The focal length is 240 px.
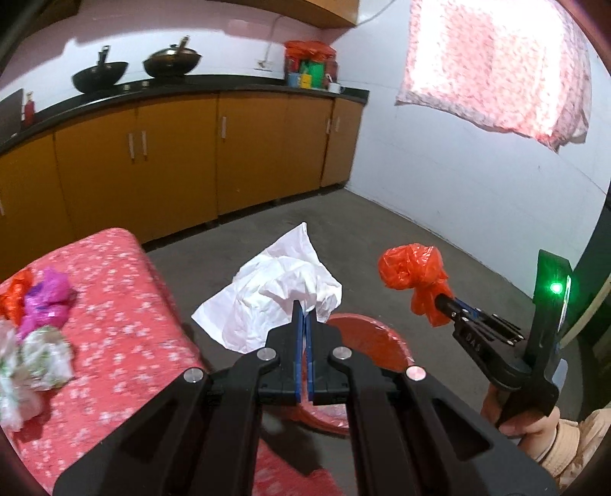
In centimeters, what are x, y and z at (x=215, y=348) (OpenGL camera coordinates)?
(-29.4, -33.2, -68.6)

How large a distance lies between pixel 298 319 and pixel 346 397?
4.9cm

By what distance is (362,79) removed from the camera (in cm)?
142.9

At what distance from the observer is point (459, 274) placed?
117.1 cm

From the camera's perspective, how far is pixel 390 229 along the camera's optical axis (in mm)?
1471

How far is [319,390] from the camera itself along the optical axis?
65mm

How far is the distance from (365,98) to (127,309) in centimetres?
188.2

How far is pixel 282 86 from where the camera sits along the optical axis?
1009 mm

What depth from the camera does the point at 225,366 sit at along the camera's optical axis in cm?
64.1

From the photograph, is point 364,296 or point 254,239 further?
point 254,239

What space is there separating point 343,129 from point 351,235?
0.791 m

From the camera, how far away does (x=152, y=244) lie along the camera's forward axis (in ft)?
3.423

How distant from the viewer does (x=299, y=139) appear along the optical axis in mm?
1299

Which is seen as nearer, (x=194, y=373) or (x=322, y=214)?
(x=194, y=373)

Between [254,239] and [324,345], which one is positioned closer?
[324,345]

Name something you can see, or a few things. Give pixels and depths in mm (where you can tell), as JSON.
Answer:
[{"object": "worktop", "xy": [115, 304], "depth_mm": 206}, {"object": "orange scrap", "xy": [13, 293]}, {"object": "white-and-green bag", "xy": [38, 358]}, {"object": "crumpled white paper", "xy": [274, 297], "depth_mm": 136}, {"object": "magenta plastic wad", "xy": [47, 297]}, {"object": "red bin", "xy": [366, 335], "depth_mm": 543}]

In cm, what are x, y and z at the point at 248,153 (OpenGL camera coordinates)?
(-29.4, 48.9, -112.5)
